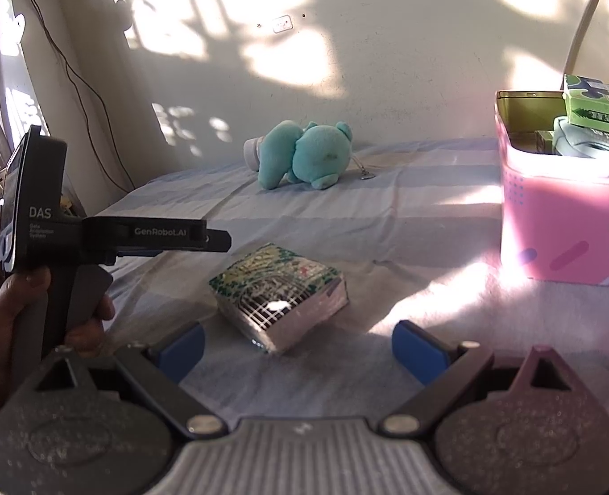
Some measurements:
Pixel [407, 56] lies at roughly 39.5 cm from the camera.
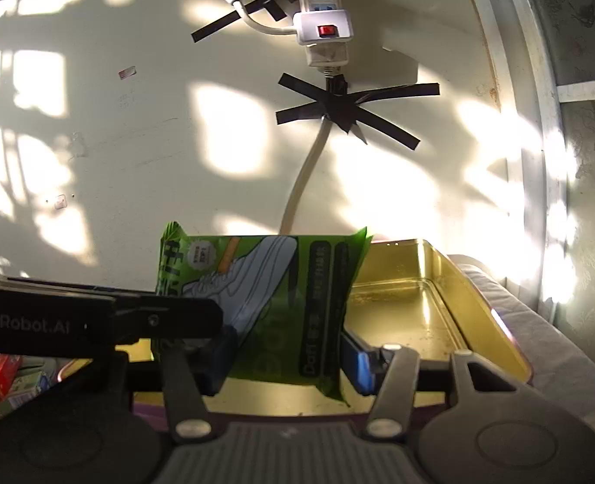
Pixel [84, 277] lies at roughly 52.0 cm from the camera.
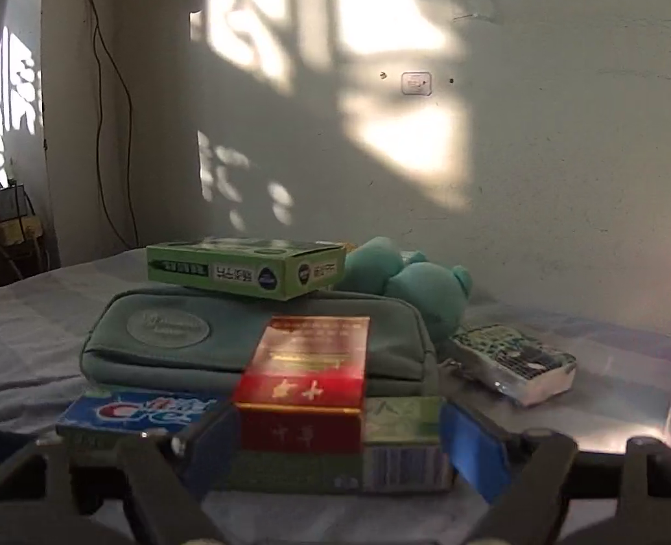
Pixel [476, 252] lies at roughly 48.9 cm from the camera.
